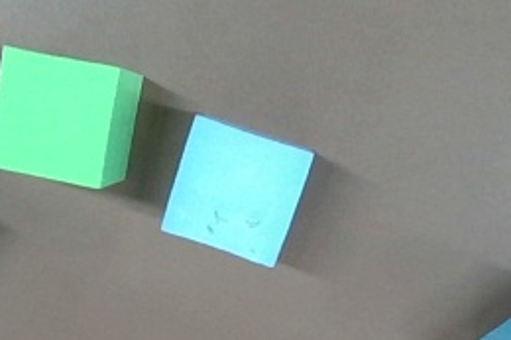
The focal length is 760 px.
Question: With y measured upward from the image's bottom edge, which of the green cube located at (61, 122) or the light blue block located at (236, 191) comes first when sorting by y descending?
[A] the green cube
[B] the light blue block
Answer: [A]

Question: To crop the green cube located at (61, 122) out of the photo while keeping the light blue block located at (236, 191), which edge should you trim from: top or bottom?
[A] top
[B] bottom
Answer: [A]

Question: If the arm picks up objects in order from the right of the image to the left, which does it grab first, the green cube located at (61, 122) or the light blue block located at (236, 191)?
[A] the light blue block
[B] the green cube
Answer: [A]

Question: An arm moving in from the image's left side grabs the first object it reaches horizontally. Which is it, the green cube located at (61, 122) or the light blue block located at (236, 191)?
[A] the light blue block
[B] the green cube
Answer: [B]

